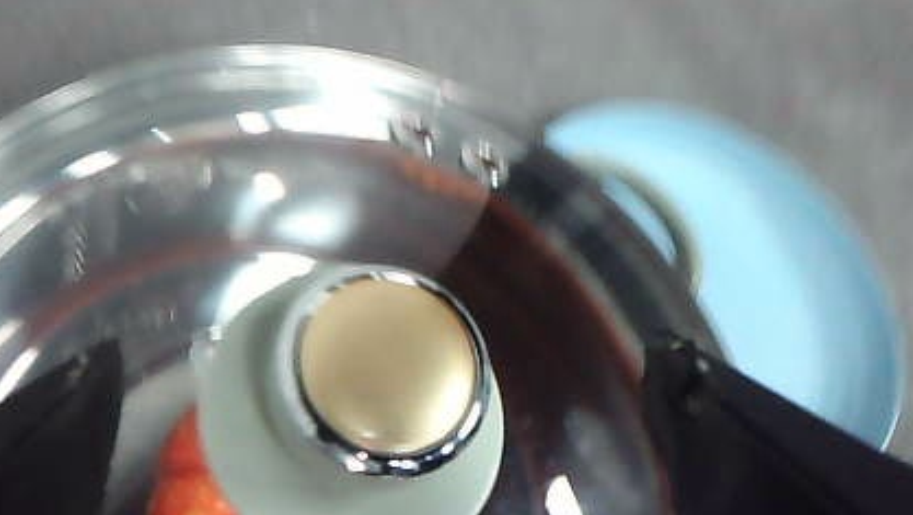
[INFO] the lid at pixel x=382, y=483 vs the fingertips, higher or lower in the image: lower
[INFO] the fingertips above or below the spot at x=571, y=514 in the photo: above
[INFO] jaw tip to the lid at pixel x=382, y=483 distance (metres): 0.079
